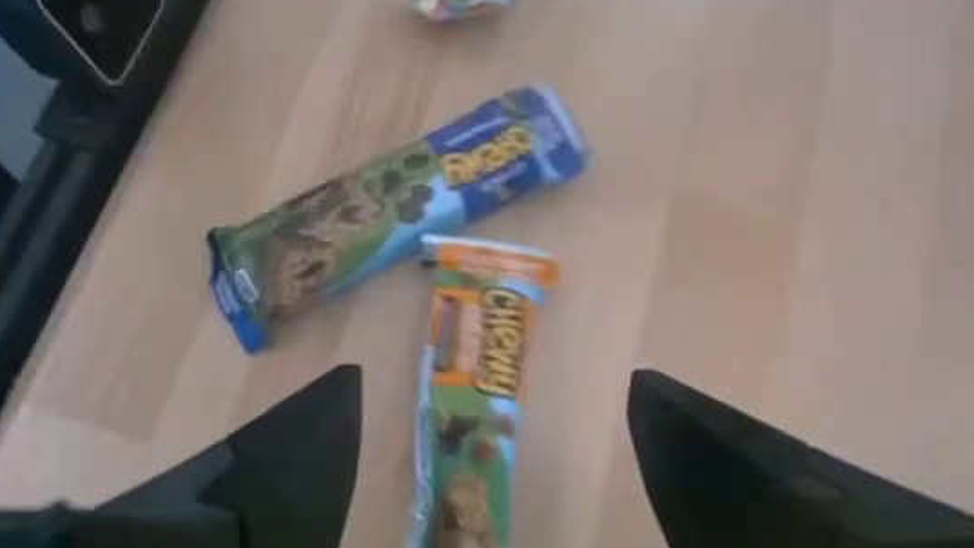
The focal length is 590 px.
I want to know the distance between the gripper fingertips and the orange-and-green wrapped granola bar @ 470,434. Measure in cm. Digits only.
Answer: 6.1
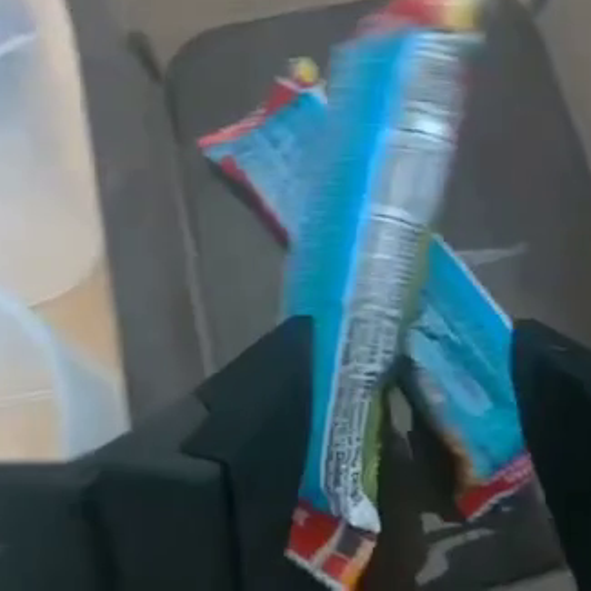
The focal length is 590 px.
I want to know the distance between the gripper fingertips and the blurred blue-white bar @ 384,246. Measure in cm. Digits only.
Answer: 2.3
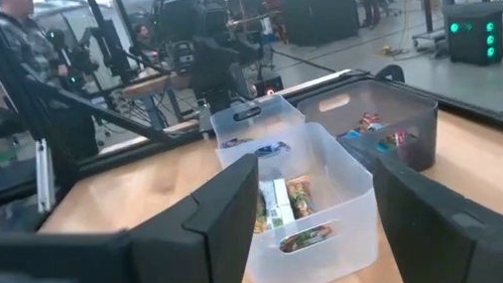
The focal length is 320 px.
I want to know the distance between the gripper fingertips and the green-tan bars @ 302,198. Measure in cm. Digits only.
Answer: 28.1
